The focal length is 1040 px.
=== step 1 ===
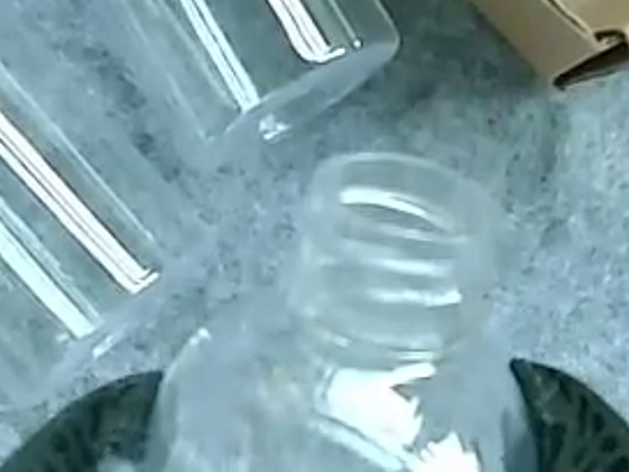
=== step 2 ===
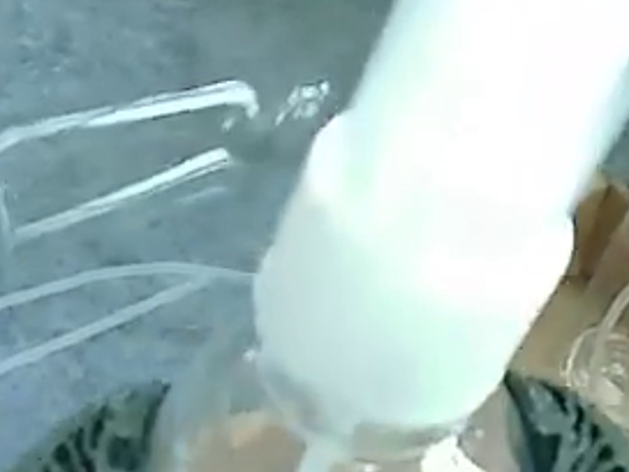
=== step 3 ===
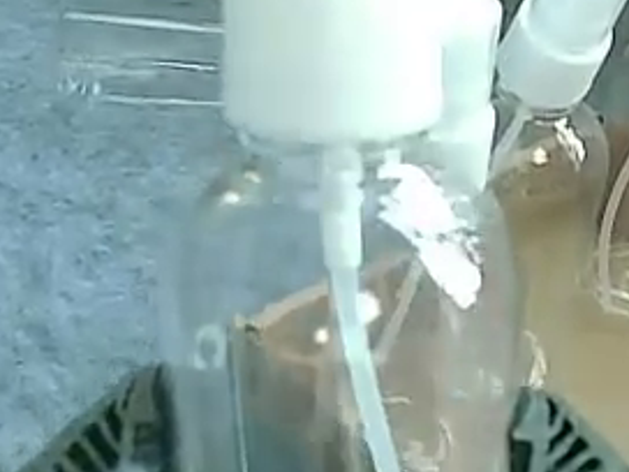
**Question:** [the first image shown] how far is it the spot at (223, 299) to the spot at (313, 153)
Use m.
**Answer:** 0.032

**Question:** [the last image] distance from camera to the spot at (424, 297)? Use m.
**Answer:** 0.104

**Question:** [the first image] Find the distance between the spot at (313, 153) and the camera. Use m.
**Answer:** 0.196

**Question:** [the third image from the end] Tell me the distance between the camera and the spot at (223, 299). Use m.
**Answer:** 0.195

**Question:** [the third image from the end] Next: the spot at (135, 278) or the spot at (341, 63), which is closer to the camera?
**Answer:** spot at (341, 63)

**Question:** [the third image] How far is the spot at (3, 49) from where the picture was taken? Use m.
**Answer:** 0.436

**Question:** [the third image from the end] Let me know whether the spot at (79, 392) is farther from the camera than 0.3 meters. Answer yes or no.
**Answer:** no

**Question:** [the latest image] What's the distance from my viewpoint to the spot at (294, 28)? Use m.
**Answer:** 0.094

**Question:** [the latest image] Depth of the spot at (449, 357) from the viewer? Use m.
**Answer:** 0.107

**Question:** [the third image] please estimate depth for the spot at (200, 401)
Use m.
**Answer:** 0.113

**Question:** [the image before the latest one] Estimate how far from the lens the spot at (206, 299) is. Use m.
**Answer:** 0.314

